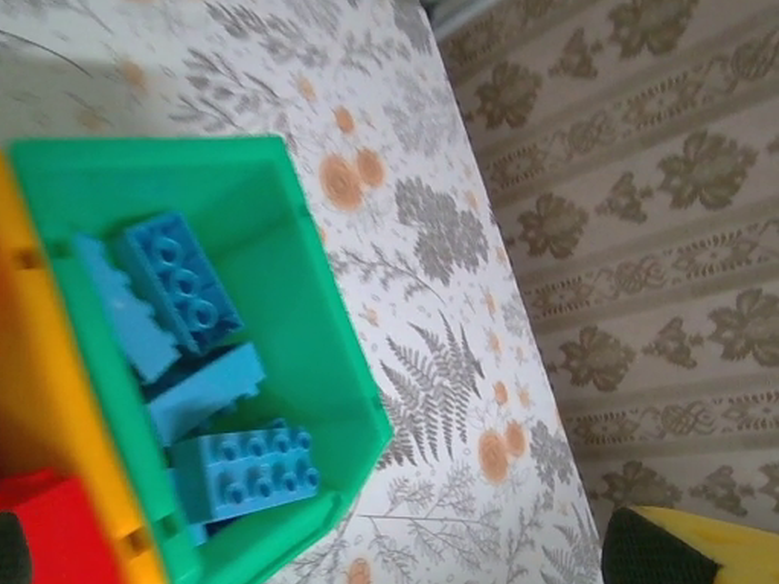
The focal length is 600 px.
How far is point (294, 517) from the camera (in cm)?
25.7
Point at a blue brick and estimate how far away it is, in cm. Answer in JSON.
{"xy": [234, 473], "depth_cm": 23.0}
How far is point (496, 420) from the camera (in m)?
0.475
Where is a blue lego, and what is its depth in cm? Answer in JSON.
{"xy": [163, 258], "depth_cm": 27.1}
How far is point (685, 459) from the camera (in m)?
0.545
